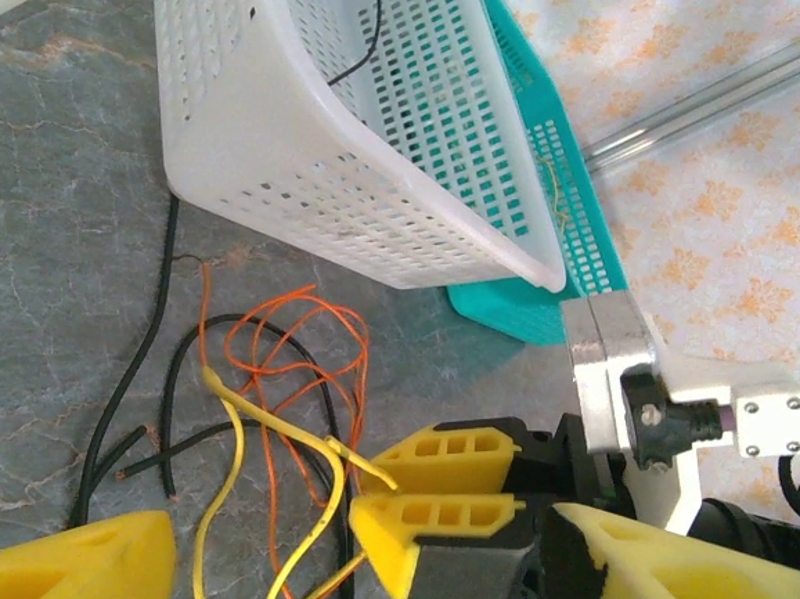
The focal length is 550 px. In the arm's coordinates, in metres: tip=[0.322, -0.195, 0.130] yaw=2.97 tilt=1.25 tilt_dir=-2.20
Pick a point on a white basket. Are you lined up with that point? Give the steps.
White basket: at (316, 165)
Spot straight below the gripper: (33, 591)
Gap right in the picture ≈ 0.017 m
Gap up in the picture ≈ 0.133 m
Picture right, in the arm's axes = (cos(yaw), sin(yaw)) = (cos(2.97), sin(2.97)) = (-0.985, 0.171)
Picture up, in the arm's axes = (-sin(yaw), cos(yaw)) = (-0.171, -0.985)
Move = gap right × picture right + gap up × picture up = 0.017 × (-0.985, 0.171) + 0.133 × (-0.171, -0.985) = (-0.039, -0.128) m
Target = tip + move = (0.322, -0.195) + (-0.039, -0.128) = (0.283, -0.323) m
Length of the move = √((-0.039)² + (-0.128)²) = 0.134 m
Lined up (within 0.02 m)? 0.134 ≥ 0.02, so no
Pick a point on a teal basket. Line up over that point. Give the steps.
Teal basket: at (521, 310)
Spot straight below the gripper: (33, 591)
Gap right in the picture ≈ 0.276 m
Gap up in the picture ≈ 0.222 m
Picture right, in the arm's axes = (cos(yaw), sin(yaw)) = (cos(2.97), sin(2.97)) = (-0.985, 0.171)
Picture up, in the arm's axes = (-sin(yaw), cos(yaw)) = (-0.171, -0.985)
Move = gap right × picture right + gap up × picture up = 0.276 × (-0.985, 0.171) + 0.222 × (-0.171, -0.985) = (-0.310, -0.171) m
Target = tip + move = (0.322, -0.195) + (-0.310, -0.171) = (0.012, -0.366) m
Length of the move = √((-0.310)² + (-0.171)²) = 0.354 m
Lined up before moving (within 0.02 m)? 0.354 ≥ 0.02, so no
